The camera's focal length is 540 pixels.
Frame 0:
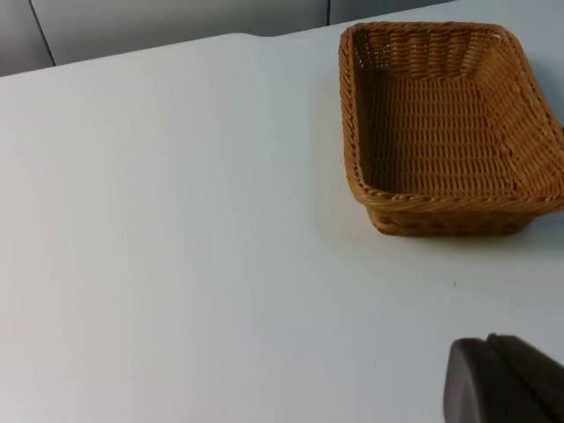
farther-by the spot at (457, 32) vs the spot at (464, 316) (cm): 16.5
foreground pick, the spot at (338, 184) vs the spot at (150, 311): spot at (150, 311)
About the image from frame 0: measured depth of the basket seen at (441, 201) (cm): 45.3
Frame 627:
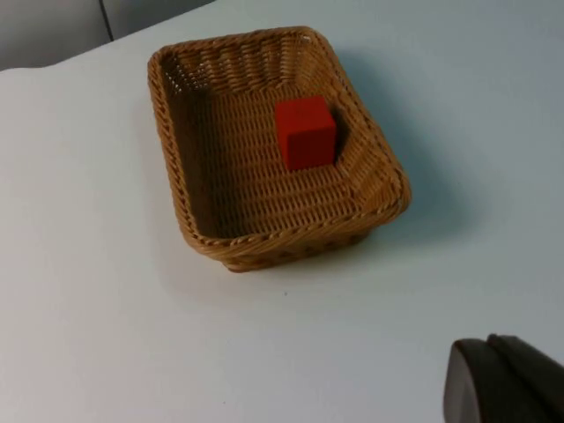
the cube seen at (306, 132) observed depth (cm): 52.8
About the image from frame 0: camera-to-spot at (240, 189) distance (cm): 56.4
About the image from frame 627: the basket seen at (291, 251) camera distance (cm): 48.4
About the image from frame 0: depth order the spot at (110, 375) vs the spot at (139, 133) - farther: spot at (139, 133)
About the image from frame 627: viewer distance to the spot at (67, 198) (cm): 55.4
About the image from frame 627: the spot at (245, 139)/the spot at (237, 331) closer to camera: spot at (237, 331)
